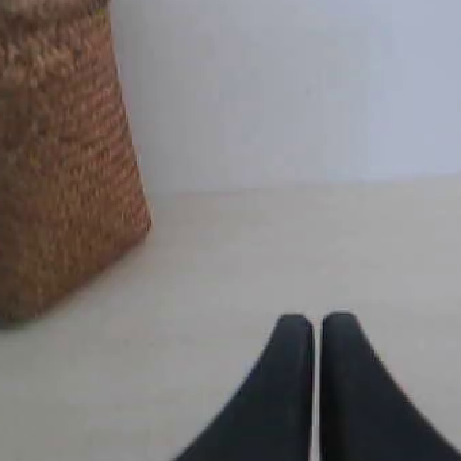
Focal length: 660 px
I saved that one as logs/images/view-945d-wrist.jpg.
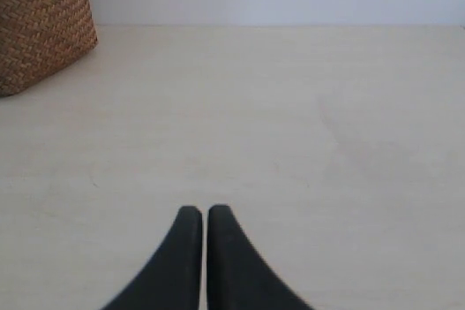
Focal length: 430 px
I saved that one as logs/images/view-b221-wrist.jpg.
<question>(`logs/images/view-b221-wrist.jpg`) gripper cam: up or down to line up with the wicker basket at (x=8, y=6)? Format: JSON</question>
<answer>{"value": "up"}</answer>
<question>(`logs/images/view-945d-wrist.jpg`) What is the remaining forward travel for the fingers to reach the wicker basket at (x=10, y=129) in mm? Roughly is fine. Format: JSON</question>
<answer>{"value_mm": 330}</answer>
